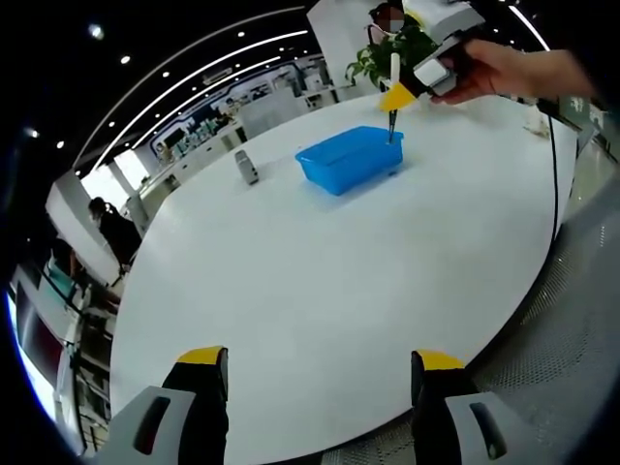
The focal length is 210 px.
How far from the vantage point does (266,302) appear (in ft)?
0.729

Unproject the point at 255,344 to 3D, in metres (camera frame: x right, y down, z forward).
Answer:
(-0.070, 0.097, 0.191)

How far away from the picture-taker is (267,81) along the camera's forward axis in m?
3.915

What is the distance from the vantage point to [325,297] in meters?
0.204

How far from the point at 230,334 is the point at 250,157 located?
632mm

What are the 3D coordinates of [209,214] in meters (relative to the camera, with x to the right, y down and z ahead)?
(-0.272, -0.090, 0.436)

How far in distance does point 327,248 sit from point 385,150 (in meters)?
0.196

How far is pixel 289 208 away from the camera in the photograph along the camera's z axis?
32.9 cm

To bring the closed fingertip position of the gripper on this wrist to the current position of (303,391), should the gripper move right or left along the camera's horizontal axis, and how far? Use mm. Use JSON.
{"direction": "left", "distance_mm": 20}

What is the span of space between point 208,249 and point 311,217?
203 mm

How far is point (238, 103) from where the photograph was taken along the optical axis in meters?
4.070

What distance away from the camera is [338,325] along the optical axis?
0.181 m

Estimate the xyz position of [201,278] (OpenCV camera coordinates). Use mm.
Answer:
(-198, 43, 290)

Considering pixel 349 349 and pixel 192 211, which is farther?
pixel 192 211

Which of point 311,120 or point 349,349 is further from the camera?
point 311,120

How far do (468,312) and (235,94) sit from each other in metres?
6.200

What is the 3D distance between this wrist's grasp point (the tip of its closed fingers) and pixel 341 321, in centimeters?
6.9

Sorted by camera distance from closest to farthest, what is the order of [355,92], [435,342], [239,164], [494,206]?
[435,342]
[494,206]
[239,164]
[355,92]

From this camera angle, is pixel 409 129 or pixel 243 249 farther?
pixel 409 129

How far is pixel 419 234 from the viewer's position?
0.711 ft

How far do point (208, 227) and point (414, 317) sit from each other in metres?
0.417

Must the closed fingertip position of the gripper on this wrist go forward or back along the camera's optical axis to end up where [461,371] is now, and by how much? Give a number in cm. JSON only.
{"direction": "back", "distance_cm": 4.8}

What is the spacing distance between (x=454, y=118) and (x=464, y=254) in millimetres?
550

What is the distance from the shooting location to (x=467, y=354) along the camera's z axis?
12.3 cm

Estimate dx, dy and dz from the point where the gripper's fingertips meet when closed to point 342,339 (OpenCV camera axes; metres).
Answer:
(0.014, 0.020, 0.055)

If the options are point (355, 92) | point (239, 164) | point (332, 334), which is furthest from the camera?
point (355, 92)

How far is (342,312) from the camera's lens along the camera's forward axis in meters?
0.188
